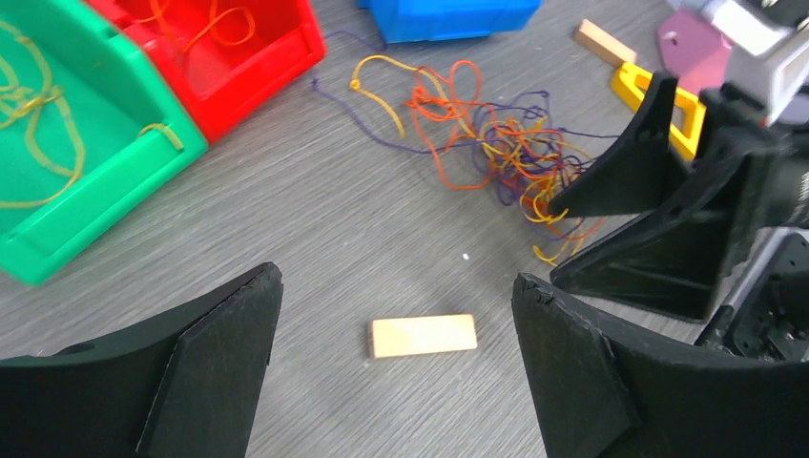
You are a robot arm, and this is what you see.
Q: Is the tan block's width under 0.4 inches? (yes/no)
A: No
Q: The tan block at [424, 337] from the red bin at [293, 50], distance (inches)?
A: About 8.8 inches
